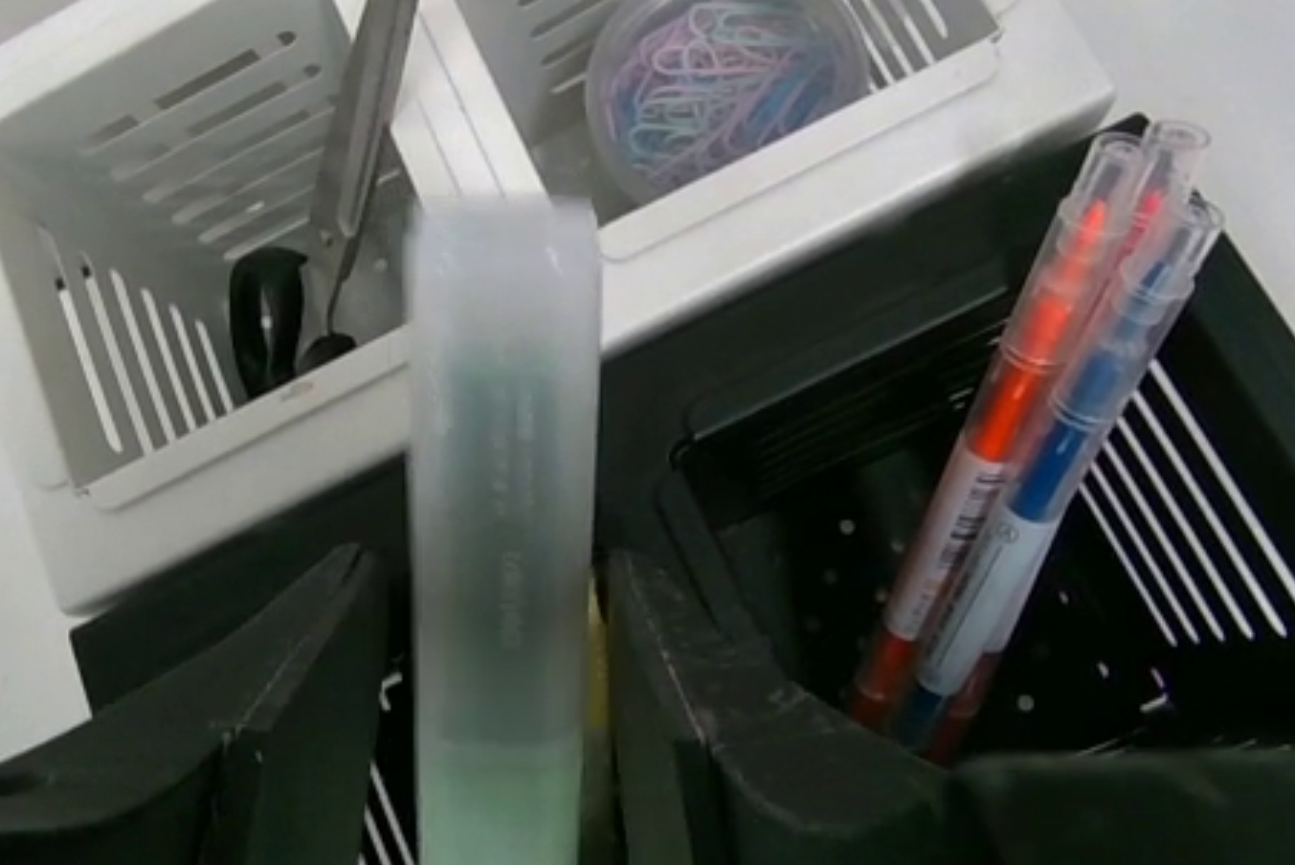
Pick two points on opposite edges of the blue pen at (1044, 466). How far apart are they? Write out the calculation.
Actual size ≈ 1.0 cm
Endpoints: (1018, 452), (1078, 485)
Apparent size = √((1078 − 1018)² + (485 − 452)²) = 68 px
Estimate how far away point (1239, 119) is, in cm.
28.7
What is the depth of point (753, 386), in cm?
16.8
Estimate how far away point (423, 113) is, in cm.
18.7
